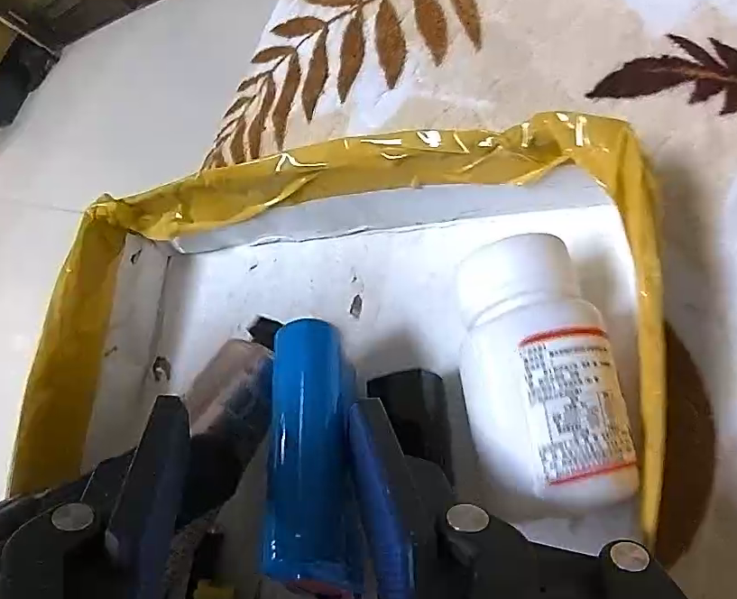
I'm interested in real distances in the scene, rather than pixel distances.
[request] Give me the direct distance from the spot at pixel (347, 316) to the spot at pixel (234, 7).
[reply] 1339 mm
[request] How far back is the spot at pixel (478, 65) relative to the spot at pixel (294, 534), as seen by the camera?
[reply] 72 mm
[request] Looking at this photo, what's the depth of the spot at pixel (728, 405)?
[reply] 113 mm
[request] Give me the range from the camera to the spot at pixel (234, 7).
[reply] 1241 mm
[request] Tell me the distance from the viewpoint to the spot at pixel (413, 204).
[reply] 156 mm
